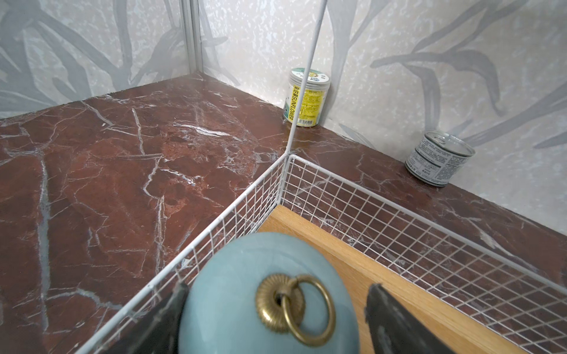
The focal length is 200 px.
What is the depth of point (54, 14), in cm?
33.1
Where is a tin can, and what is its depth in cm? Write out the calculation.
Location: (441, 152)
Opposite edges: (423, 181), (454, 136)
Size in pixels = √((454 − 423)² + (181 − 136)²) = 55 px
Actual size ≈ 9.0 cm
Distance from the camera = focal length × actual size ÷ size in pixels = 200 × 9.0 ÷ 55 = 32.7 cm
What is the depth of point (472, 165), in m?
0.361
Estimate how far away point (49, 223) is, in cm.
20.0
